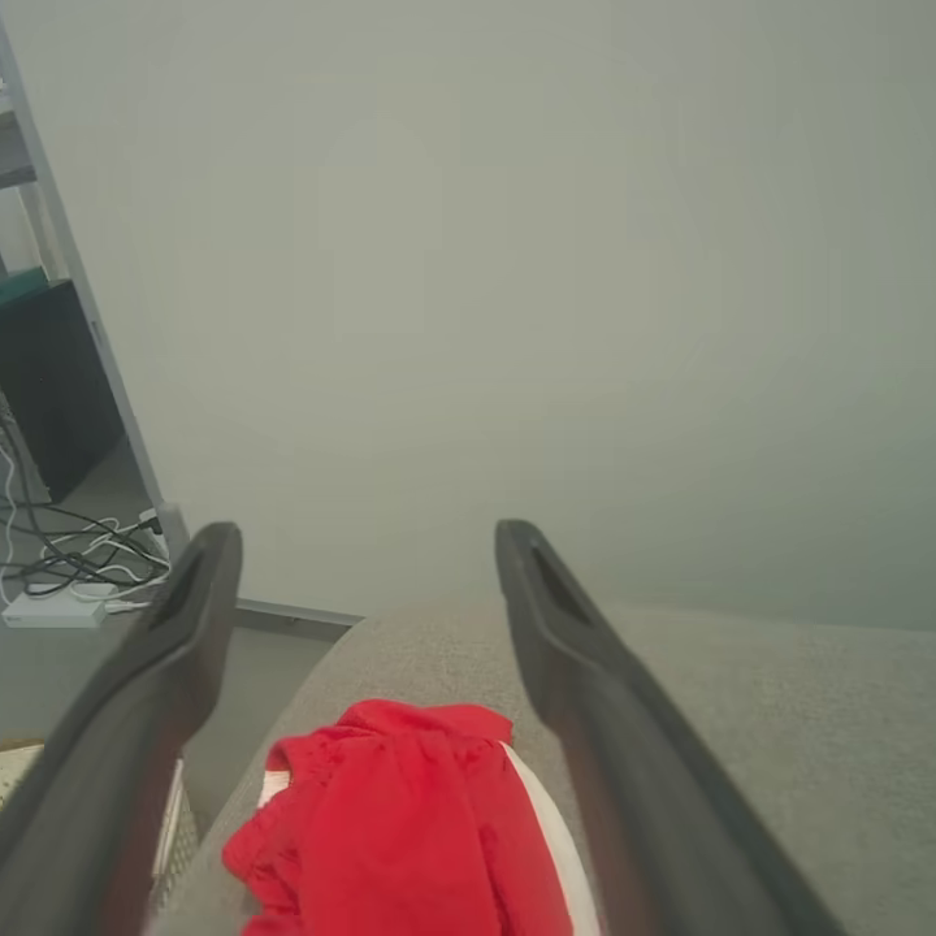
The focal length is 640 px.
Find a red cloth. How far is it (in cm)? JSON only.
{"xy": [391, 849], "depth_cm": 20.8}
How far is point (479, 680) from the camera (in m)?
0.369
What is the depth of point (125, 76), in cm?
61.6
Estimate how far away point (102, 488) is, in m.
1.565
